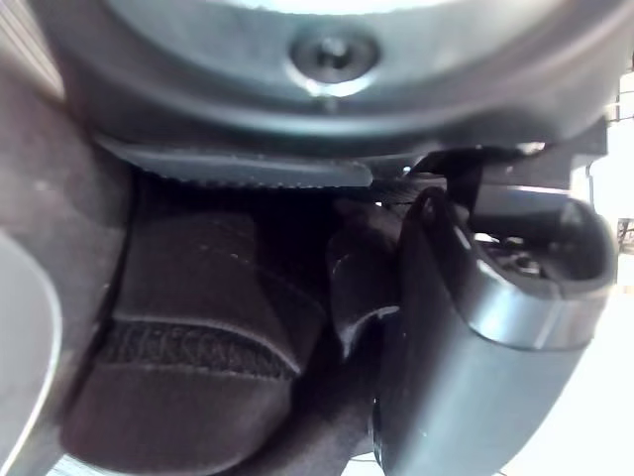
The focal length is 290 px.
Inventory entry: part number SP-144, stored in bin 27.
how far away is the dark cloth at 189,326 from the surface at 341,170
Roughly 5 centimetres.
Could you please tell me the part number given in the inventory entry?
The part number is SP-144.
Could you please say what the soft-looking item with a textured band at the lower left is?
It looks like a piece of dark fabric, possibly part of a glove or sleeve, though I can't be certain.
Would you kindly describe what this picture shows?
It is a blurry close-up of dark equipment, with a curved grey and black part across the top, a soft-looking dark item at the lower left, and a smooth black casing with an open, rounded end on the right, against a bright background.
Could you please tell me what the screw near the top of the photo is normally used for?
Fastening parts together
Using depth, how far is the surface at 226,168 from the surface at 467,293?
Best guess: 5 centimetres.
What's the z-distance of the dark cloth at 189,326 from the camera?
7 centimetres, roughly.
